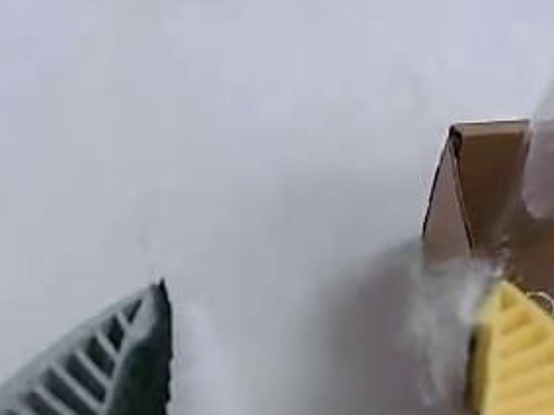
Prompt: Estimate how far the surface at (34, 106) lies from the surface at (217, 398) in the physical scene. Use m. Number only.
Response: 0.116

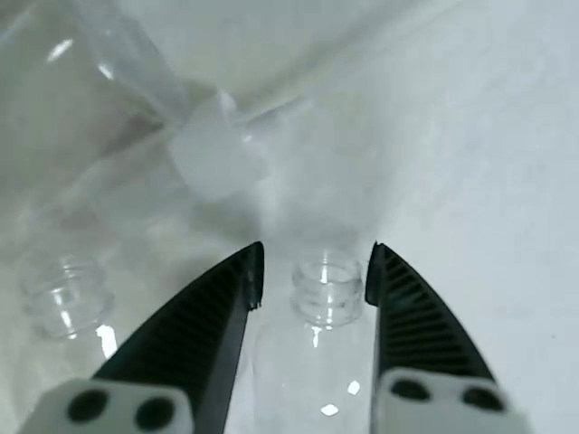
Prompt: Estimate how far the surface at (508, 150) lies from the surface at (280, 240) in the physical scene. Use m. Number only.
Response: 0.079

